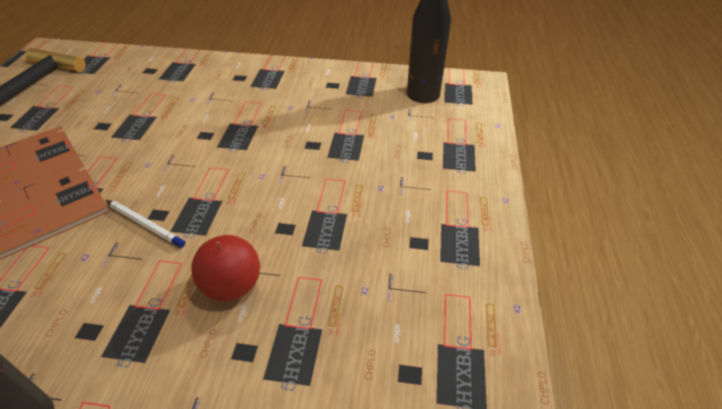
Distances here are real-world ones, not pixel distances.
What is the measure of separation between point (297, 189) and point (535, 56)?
2198 millimetres

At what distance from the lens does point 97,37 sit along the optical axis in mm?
2605

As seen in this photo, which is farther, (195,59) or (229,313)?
(195,59)

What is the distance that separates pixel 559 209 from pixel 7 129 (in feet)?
5.255

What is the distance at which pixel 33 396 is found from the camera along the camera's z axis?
0.419m

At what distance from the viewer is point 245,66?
905 millimetres

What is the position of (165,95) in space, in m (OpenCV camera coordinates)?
(-0.342, -0.190, 0.833)

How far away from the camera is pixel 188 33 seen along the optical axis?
263.8 cm

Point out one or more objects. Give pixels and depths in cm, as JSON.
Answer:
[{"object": "hammer", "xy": [38, 71], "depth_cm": 85.2}]

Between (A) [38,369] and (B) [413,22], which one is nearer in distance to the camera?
(A) [38,369]

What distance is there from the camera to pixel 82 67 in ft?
2.908

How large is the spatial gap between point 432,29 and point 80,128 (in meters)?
0.581

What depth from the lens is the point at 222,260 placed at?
499 mm

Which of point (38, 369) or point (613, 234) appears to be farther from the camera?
point (613, 234)

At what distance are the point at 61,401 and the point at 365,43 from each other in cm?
237.6

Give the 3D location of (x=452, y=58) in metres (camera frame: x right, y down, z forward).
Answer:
(0.474, -0.756, 2.461)

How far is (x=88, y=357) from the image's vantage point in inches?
19.44

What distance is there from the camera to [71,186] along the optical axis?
65.8cm
